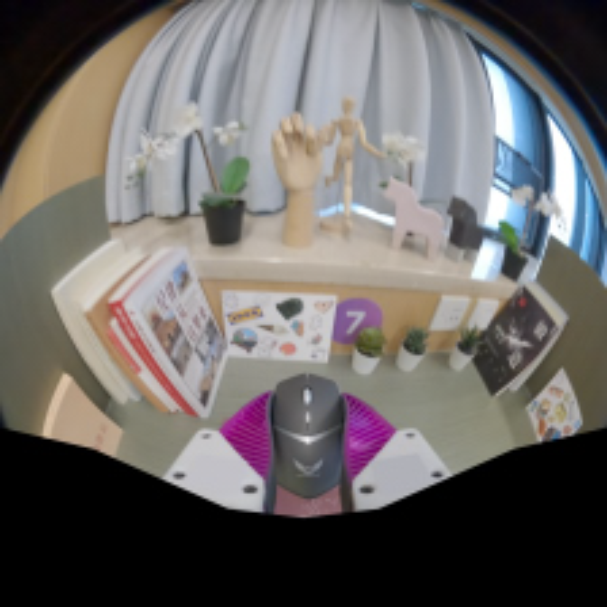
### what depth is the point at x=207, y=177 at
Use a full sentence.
The range from the camera to the point at x=207, y=177 is 568 millimetres.

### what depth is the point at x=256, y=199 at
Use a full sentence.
The range from the camera to the point at x=256, y=199 is 609 millimetres.

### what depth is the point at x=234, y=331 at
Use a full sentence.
The range from the camera to the point at x=234, y=331 is 458 millimetres.

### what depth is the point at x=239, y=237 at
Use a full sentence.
The range from the camera to the point at x=239, y=237 is 446 millimetres.

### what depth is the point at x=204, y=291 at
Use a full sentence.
The range from the camera to the point at x=204, y=291 is 419 millimetres.

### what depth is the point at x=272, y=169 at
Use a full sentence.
The range from the camera to the point at x=272, y=169 is 569 millimetres.

